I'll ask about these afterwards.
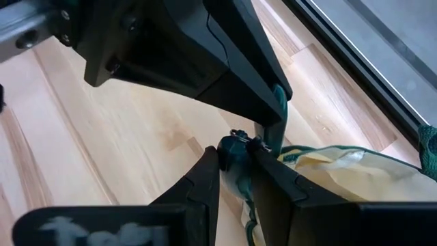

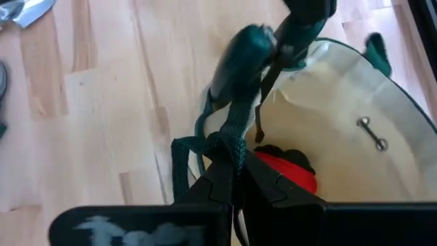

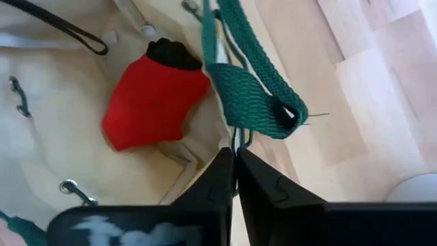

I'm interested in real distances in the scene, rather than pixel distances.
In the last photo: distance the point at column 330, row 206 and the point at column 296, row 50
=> Just about 21.3 cm.
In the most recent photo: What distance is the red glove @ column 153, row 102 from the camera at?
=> The camera is 18.8 cm from the red glove @ column 153, row 102.
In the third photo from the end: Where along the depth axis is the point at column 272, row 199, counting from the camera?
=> The point at column 272, row 199 sits about 7.5 cm away.
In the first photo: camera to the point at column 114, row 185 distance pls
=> The camera is 26.2 cm from the point at column 114, row 185.
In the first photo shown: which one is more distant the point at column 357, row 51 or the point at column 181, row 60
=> That's the point at column 357, row 51.
